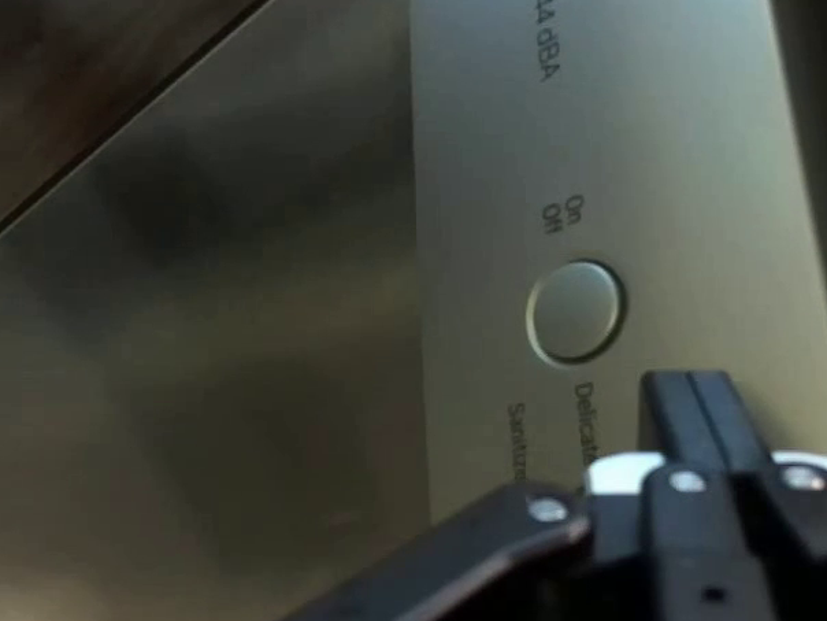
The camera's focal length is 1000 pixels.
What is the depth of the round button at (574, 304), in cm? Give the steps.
True size ≈ 2.1 cm
Edge pixels: (570, 262), (580, 365)
Apparent size = sqrt((580 - 570)^2 + (365 - 262)^2) = 103 px
Distance from the camera = focal length * true size / apparent size = 1000 * 2.1 / 103 = 20.4 cm
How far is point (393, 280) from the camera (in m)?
0.270
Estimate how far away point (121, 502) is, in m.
0.368
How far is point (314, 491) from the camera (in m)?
0.286
